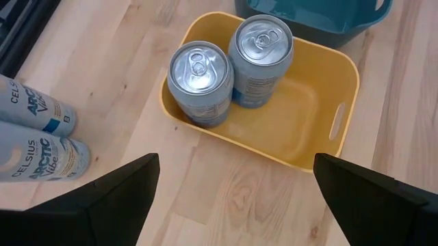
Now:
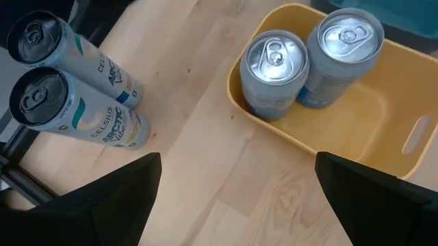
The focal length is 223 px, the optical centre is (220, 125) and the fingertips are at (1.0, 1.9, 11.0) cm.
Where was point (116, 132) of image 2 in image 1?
[46, 166]
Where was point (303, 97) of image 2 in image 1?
[239, 99]
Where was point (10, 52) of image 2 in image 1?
out of view
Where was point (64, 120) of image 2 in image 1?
out of view
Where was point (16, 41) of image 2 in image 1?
out of view
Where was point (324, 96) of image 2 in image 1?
[255, 97]
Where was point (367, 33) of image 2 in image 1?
[278, 36]
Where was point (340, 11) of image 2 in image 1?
[253, 18]
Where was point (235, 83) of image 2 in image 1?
[167, 96]
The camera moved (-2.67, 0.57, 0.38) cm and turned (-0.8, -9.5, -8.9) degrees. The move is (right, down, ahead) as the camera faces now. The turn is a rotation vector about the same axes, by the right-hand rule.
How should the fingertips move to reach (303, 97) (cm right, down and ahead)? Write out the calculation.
Same point in image 1: (239, 99)
Lens distortion: small
Without the rotation = (239, 99) rotated by (0.8, 9.5, 8.9) degrees = (281, 101)
Parallax in x = 281 − 303 = -22 px
Pixels from centre = 281 − 220 = 61 px
Depth = (focal length × move right − pixels from centre × move ahead) / parallax = (223 × (-2.67) − 61 × 0.38) / (-22) = (-595.41 − 23.18) / (-22) = -618.59 / (-22) = 28.1 cm
Right of the camera = (x − centre x) × depth / focal length = (303 − 220) × 28.1 / 223 = 10.5 cm
Down from the camera = (y − centre y) × depth / focal length = (97 − 125) × 28.1 / 223 = -3.5 cm
From the fingertips = (right, down, depth) − fingertips = (10.5, -3.5, 28.1) − (1.0, 1.9, 11.0) = (9.5, -5.4, 17.1) cm
Between the fingers? no
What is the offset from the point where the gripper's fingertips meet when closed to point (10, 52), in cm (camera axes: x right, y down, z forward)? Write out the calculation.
Same point in image 1: out of view, so can't triangulate
Depth ≈ 20.0 cm
Right of the camera ≈ -19.1 cm
Down from the camera ≈ -6.7 cm
From the fingertips = (right, down, depth) − fingertips = (-19.1, -6.7, 20.0) − (1.0, 1.9, 11.0) = (-20.1, -8.6, 9.0) cm
Between the fingers? no
